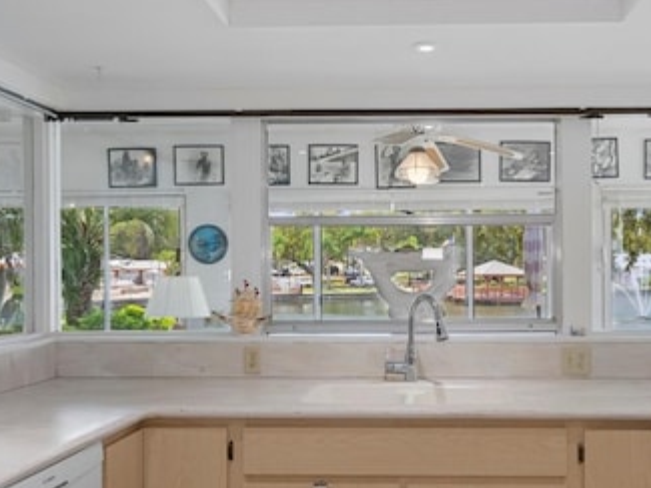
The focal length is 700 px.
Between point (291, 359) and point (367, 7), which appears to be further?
point (291, 359)

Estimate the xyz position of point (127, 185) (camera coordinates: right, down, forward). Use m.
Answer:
(-0.95, -0.28, 3.61)

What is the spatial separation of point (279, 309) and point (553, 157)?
4.39 feet

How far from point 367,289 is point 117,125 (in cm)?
128

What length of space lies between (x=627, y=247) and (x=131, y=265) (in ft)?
10.3

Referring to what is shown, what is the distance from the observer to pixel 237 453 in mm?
2226

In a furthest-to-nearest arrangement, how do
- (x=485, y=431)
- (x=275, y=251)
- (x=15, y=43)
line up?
(x=275, y=251), (x=15, y=43), (x=485, y=431)

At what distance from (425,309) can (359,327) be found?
11.7 inches

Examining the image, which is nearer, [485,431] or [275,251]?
[485,431]

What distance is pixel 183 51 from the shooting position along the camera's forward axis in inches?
99.8

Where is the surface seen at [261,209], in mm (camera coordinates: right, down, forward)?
(-258, -143, 3000)

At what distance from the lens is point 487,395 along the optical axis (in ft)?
8.18

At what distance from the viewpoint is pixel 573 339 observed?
267 cm

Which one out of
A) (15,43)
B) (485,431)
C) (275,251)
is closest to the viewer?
(485,431)

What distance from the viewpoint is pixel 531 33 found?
218 centimetres

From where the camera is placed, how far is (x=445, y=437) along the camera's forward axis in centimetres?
213

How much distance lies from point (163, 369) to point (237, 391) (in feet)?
1.68

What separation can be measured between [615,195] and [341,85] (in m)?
2.60

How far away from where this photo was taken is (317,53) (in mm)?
2469

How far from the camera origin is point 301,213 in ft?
10.3

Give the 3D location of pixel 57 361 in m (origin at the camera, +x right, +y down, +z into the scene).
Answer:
(-1.08, 0.48, 3.02)

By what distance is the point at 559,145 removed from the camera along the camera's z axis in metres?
2.81
